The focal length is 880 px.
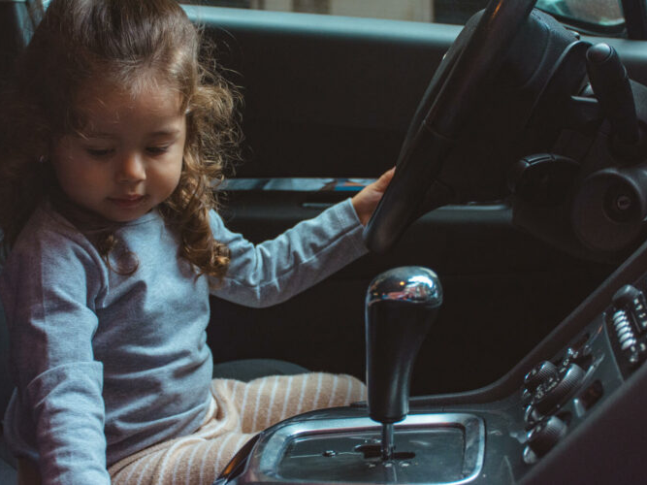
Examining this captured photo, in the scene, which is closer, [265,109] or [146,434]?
[146,434]

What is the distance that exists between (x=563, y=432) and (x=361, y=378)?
93cm

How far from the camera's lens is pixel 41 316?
97cm

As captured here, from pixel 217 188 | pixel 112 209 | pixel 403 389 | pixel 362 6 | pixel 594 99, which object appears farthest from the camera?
pixel 362 6

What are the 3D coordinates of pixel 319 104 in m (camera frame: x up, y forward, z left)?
(0.25, 1.57, 0.01)

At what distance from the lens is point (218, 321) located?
1.52 metres

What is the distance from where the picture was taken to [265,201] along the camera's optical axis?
157cm

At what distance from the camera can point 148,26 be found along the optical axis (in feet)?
3.40

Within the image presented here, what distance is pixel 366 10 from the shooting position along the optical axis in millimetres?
1632

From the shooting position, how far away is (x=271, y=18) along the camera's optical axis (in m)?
1.56

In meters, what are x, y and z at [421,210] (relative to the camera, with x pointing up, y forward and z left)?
(0.03, 0.97, -0.11)

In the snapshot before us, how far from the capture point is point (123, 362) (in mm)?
1088

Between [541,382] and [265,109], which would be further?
[265,109]

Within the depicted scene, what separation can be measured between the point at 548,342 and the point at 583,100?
26 cm

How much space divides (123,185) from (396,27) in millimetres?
759

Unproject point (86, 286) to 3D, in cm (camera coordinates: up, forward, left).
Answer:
(-5, 104, 28)

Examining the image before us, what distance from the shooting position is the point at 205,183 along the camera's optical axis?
3.93 ft

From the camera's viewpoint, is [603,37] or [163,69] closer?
[163,69]

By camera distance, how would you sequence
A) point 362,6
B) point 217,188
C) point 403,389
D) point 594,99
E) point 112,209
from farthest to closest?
point 362,6 → point 217,188 → point 112,209 → point 594,99 → point 403,389

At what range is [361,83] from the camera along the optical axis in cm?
157

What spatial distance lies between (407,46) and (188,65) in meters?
0.60

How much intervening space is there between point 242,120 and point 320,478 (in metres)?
0.90

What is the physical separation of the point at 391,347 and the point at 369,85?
933mm
